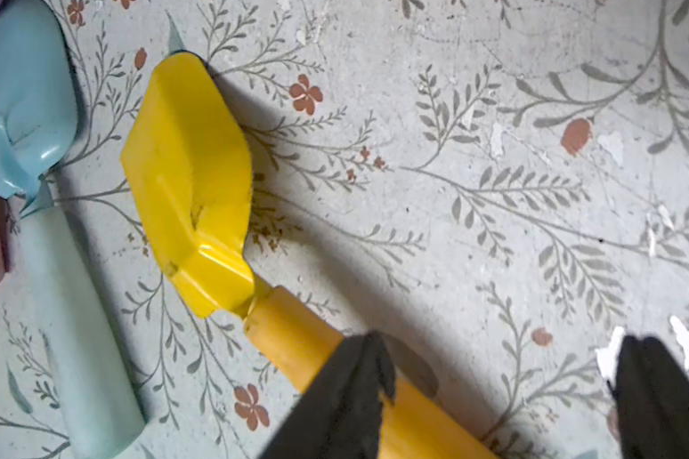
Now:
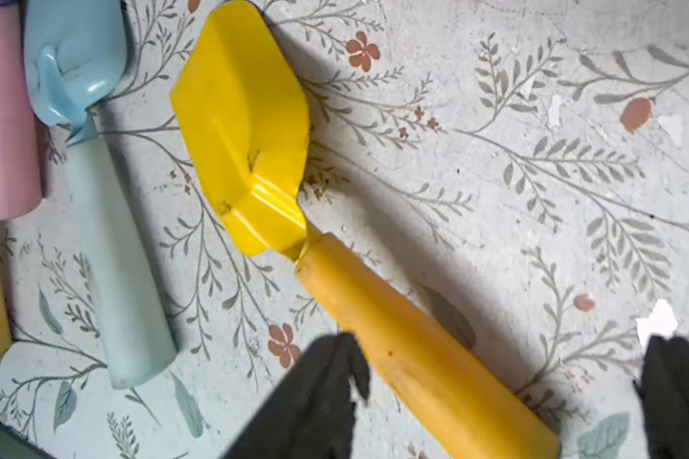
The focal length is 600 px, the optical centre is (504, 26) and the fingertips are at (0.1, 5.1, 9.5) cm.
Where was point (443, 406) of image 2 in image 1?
out of view
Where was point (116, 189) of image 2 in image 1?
[74, 257]
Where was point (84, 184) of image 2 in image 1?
[39, 255]
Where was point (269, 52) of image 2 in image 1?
[212, 104]
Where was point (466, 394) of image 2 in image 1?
[426, 446]
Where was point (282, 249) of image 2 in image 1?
[232, 307]
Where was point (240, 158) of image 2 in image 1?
[185, 216]
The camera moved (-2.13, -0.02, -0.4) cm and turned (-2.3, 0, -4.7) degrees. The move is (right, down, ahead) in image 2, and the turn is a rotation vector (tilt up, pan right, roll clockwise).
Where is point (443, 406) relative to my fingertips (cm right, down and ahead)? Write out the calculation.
In image 1: out of view, so can't triangulate
Depth ≈ 18.7 cm
Right of the camera ≈ -1.9 cm
Down from the camera ≈ 11.1 cm
Offset = (right, down, depth) − fingertips = (-1.9, 11.1, 18.7) − (0.1, 5.1, 9.5) = (-2.0, 6.0, 9.2) cm
Would closing now pinch that exact spot? no
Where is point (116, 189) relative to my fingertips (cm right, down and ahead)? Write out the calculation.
In image 1: (74, 257)
Lens distortion: small
Without the rotation = (74, 257) rotated by (2.3, 0, 4.7) degrees = (63, 194)
Parallax in x = 63 − 116 = -53 px
Pixels from centre = 63 − 504 = -441 px
Depth = (focal length × move right − pixels from centre × move ahead) ÷ parallax = (600 × (-2.13) − (-441) × (-0.4)) ÷ (-53) = (-1278 − 176.4) ÷ (-53) = -1454.4 ÷ (-53) = 27.4 cm
Right of the camera ≈ -17.7 cm
Down from the camera ≈ 7.0 cm
Offset = (right, down, depth) − fingertips = (-17.7, 7.0, 27.4) − (0.1, 5.1, 9.5) = (-17.8, 1.9, 17.9) cm
Would closing now pinch that exact spot? no
